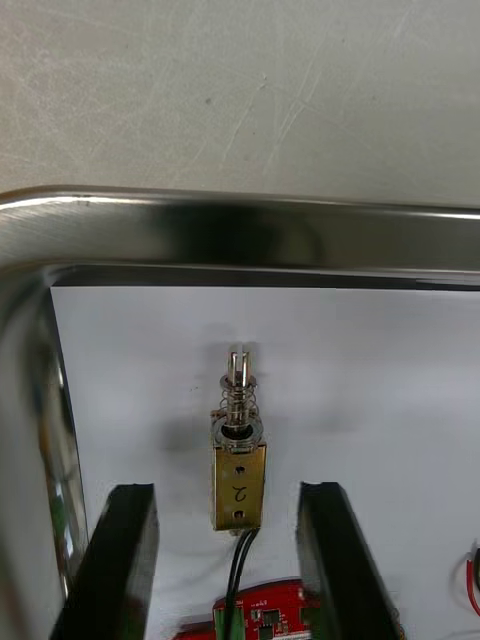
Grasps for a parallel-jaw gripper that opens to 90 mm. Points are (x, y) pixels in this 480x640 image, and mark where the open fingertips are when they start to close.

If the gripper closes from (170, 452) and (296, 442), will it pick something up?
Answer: Yes

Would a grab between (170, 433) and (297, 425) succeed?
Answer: Yes

